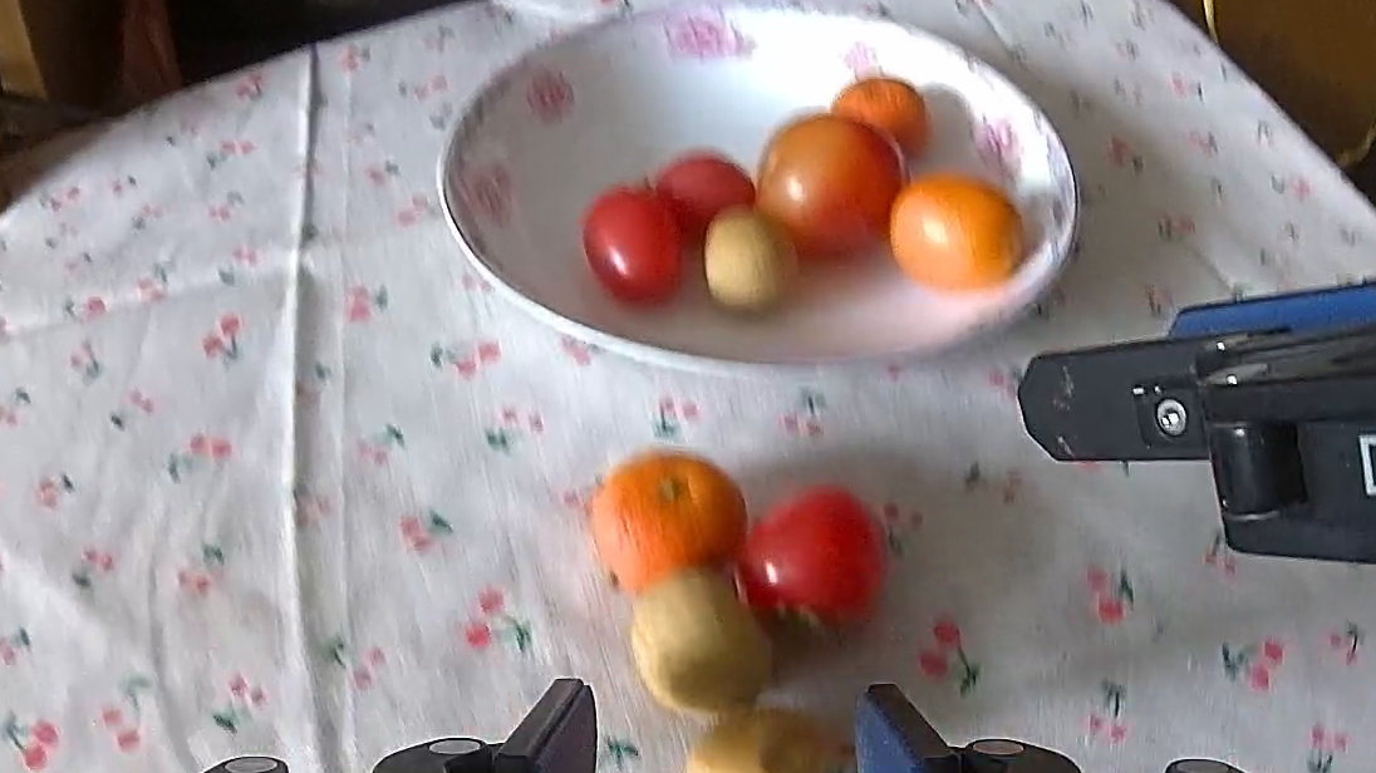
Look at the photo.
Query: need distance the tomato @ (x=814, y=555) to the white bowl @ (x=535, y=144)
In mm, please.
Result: 169 millimetres or so.
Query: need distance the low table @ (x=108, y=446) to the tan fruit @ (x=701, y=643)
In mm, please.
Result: 181 millimetres or so.
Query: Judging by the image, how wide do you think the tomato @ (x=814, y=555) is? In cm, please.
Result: 2.9 centimetres or so.
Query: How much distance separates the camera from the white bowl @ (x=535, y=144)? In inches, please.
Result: Maybe 10.9 inches.
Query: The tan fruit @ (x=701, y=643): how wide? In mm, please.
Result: Probably around 26 millimetres.
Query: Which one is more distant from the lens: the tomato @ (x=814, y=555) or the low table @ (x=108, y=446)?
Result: The low table is the more distant one.
